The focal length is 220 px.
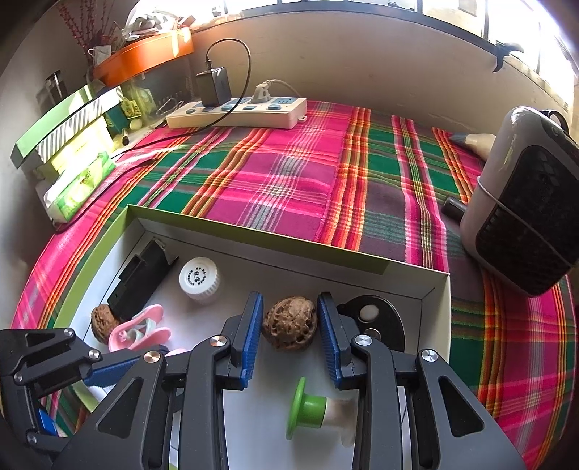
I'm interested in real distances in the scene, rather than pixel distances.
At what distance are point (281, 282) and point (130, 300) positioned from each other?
10.5cm

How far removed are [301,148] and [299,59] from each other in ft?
0.932

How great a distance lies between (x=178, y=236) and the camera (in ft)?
0.523

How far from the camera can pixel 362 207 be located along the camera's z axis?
17.9cm

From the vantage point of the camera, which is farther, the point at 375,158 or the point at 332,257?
the point at 375,158

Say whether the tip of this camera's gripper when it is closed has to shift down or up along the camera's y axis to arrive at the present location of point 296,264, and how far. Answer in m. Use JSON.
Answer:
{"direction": "up", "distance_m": 0.024}

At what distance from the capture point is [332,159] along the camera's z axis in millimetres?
222

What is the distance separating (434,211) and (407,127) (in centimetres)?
19.3

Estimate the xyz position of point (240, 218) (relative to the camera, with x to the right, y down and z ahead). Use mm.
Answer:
(-38, -20, 177)

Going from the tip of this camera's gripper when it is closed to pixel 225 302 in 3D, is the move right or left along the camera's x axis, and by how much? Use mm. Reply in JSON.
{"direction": "left", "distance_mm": 41}

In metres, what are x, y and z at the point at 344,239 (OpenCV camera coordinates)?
(0.041, -0.002, 0.159)

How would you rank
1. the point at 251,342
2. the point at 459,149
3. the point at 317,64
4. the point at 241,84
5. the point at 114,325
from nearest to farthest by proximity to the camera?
the point at 251,342, the point at 114,325, the point at 459,149, the point at 317,64, the point at 241,84

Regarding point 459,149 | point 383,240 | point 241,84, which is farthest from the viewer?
point 241,84

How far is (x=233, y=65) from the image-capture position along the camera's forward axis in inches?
15.10

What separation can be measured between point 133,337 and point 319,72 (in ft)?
1.626

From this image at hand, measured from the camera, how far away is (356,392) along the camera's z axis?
98mm

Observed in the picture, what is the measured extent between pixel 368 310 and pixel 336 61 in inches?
17.46

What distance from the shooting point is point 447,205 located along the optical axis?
6.60 inches

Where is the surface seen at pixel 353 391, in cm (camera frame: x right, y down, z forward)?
(3.6, 8.1, 9.8)

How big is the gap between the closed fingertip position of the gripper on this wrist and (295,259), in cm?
2.7

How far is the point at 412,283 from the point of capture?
11.0 centimetres

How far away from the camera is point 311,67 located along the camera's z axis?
346 millimetres

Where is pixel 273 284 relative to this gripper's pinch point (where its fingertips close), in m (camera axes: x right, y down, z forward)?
(-0.010, -0.010, 0.010)

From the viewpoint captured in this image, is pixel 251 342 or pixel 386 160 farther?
pixel 386 160

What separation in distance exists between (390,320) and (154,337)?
0.136 m

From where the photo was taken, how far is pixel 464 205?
162 mm

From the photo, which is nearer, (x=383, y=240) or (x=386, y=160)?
(x=383, y=240)
